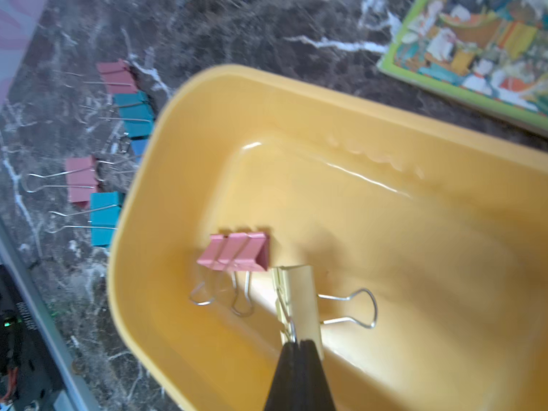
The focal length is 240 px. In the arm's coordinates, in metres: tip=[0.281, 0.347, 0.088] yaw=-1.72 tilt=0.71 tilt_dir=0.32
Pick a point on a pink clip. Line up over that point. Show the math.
Pink clip: pixel (118, 78)
Going straight down, the gripper lands at: (335, 316)
Offset right in the image ≈ -0.224 m
Offset up in the image ≈ 0.208 m
Image right, in the arm's axes = (cos(yaw), sin(yaw)) = (cos(-1.72), sin(-1.72)) = (-0.149, -0.989)
Image up, in the arm's axes = (-sin(yaw), cos(yaw)) = (0.989, -0.149)
Move = offset right × image right + offset up × image up = -0.224 × (-0.149, -0.989) + 0.208 × (0.989, -0.149) = (0.239, 0.191) m
Goal = tip + move = (0.281, 0.347) + (0.239, 0.191) = (0.520, 0.538) m
Length of the move = √(0.239² + 0.191²) = 0.306 m
Lined up to begin with (within 0.02 m)? 0.306 ≥ 0.02, so no
